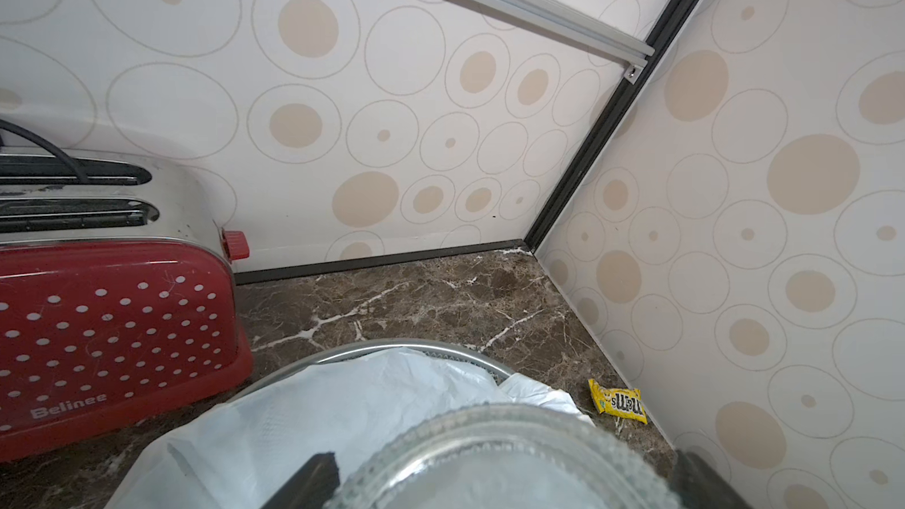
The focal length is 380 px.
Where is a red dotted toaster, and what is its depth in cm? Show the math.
Position in the image: (103, 336)
Endpoints: (105, 155), (105, 431)
Size in pixels = 431 - 155 = 276 px
Physical size ≈ 24.2 cm
Distance = focal length * physical size / size in pixels = 380 * 24.2 / 276 = 33.3 cm
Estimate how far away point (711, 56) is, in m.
0.630
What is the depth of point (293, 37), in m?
0.402
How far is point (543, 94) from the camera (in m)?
0.645
